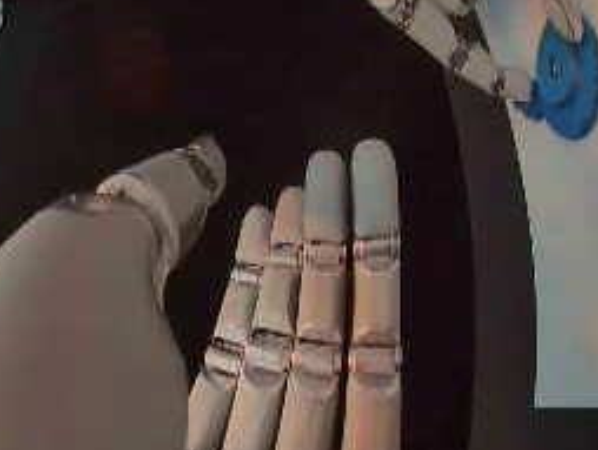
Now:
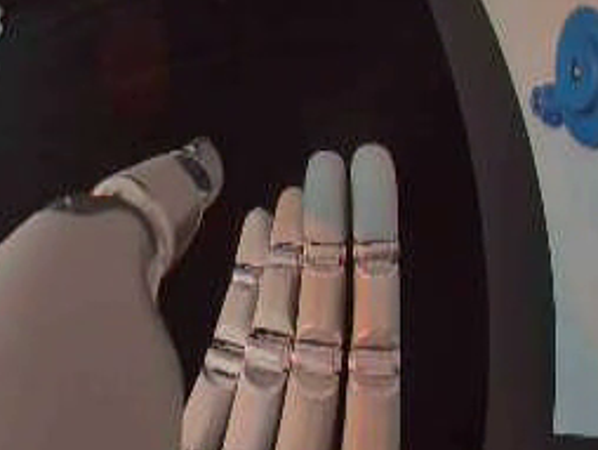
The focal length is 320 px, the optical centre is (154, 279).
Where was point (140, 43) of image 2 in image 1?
[141, 38]
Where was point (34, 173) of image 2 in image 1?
[35, 165]
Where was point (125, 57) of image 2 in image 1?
[127, 52]
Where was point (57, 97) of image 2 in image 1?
[59, 91]
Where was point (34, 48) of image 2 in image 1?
[35, 41]
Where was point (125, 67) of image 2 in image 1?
[127, 61]
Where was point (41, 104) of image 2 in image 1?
[42, 97]
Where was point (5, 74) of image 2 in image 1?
[6, 67]
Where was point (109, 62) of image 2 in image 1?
[111, 56]
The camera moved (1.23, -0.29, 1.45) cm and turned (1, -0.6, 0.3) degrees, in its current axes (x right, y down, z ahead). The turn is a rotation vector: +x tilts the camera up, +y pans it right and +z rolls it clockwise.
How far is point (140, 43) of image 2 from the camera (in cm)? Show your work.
Match in image 1: (141, 38)
Lens distortion: too large to triangulate
Depth ≈ 91.3 cm
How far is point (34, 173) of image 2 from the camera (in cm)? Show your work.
Match in image 1: (35, 165)
Lens distortion: too large to triangulate
Depth ≈ 96.5 cm
